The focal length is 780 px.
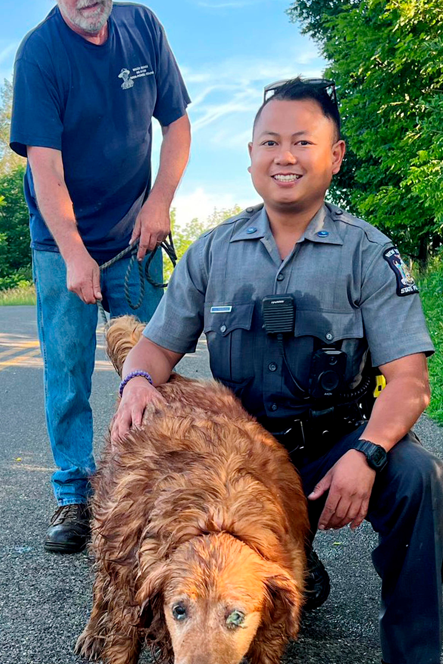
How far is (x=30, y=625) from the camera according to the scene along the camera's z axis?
315 cm

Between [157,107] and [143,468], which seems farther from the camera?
[157,107]

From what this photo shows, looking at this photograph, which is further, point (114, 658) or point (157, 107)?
point (157, 107)

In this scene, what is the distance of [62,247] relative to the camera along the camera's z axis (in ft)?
13.2

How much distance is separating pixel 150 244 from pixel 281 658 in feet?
7.86

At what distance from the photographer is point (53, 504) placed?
4.76 m

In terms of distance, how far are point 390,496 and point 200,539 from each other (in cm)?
81

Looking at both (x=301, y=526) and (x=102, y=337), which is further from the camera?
(x=102, y=337)

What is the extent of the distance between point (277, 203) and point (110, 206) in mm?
1544

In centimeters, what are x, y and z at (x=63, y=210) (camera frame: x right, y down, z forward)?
(-82, -63, 408)

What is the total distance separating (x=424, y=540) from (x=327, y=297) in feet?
3.34

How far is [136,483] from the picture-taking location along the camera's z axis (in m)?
2.43

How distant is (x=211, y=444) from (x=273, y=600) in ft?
1.76

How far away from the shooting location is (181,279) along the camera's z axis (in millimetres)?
3372

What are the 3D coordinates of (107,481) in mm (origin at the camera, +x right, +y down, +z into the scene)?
(-401, 527, 2699)

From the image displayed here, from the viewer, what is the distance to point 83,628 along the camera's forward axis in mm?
3145

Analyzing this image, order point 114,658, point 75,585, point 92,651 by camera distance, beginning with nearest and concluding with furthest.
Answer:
point 114,658
point 92,651
point 75,585

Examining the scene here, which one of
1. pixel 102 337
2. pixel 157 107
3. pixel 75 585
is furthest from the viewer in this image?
pixel 102 337

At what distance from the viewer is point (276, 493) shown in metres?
2.47

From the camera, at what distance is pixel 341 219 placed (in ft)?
10.7

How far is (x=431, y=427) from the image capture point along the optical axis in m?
7.06

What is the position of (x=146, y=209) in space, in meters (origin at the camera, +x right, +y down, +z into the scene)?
(-0.41, -0.67, 4.32)

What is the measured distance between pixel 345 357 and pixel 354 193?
2112 cm
